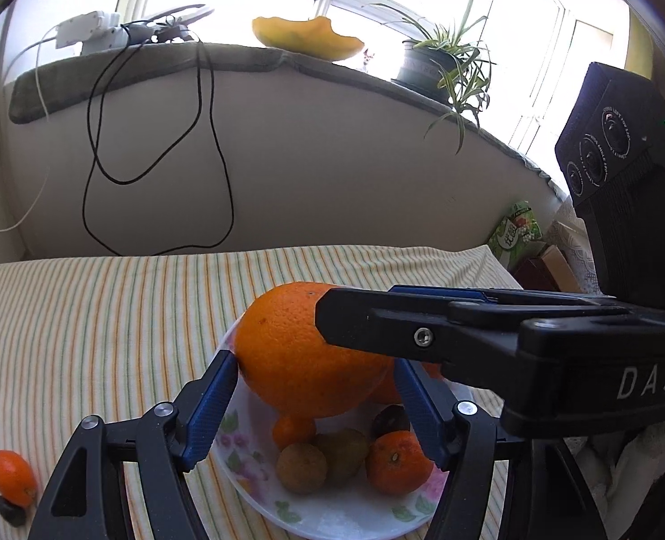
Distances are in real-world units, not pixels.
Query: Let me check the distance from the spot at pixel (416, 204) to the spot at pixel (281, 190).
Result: ~11.4 in.
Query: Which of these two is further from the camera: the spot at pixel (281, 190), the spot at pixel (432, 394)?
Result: The spot at pixel (281, 190).
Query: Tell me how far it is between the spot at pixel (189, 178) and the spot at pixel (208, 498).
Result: ~15.0 in.
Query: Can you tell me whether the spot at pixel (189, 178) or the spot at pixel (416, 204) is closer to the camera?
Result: The spot at pixel (189, 178).
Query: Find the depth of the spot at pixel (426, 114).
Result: ~16.1 in.
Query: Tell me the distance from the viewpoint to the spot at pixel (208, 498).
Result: ~3.9 in.
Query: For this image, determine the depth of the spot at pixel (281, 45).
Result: ~11.4 in.
